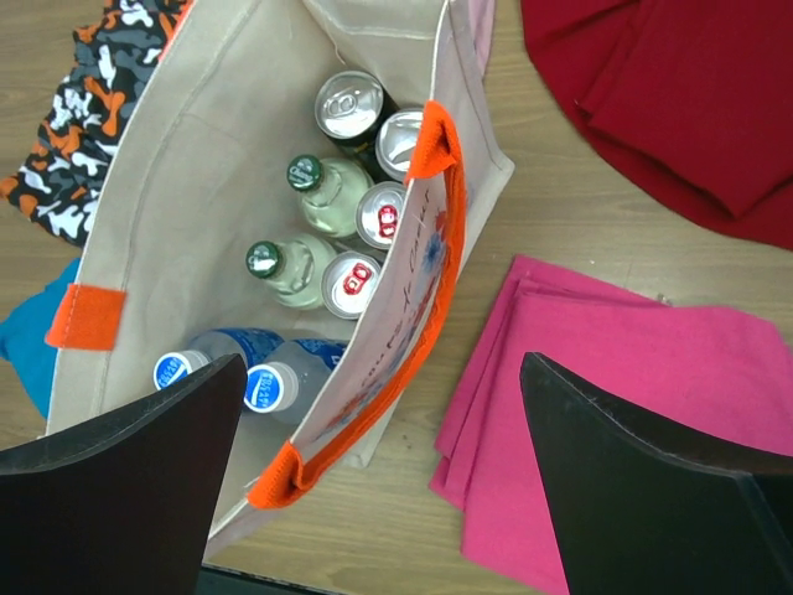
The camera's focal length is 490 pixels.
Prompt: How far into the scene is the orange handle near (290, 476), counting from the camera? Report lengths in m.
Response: Somewhere near 0.25 m.

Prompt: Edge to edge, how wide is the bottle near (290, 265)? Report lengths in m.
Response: Something like 0.06 m.

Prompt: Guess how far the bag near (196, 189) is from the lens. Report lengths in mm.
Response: Roughly 340 mm.

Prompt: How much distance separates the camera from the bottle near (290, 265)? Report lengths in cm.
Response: Approximately 37 cm.

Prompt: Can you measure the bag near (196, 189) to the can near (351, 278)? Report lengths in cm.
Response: Approximately 13 cm.

